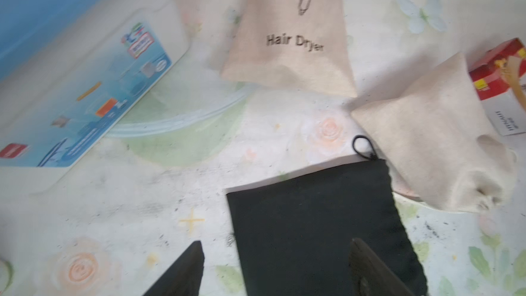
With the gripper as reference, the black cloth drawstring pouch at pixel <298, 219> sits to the right.
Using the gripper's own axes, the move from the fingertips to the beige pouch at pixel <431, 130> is 20.7 centimeters right, 2.5 centimeters down and 18.4 centimeters forward.
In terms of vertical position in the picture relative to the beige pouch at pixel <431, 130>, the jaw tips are further down.
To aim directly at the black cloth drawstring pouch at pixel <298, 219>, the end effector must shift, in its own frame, down.
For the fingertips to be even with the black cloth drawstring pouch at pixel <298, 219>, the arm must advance 14.8 centimeters.
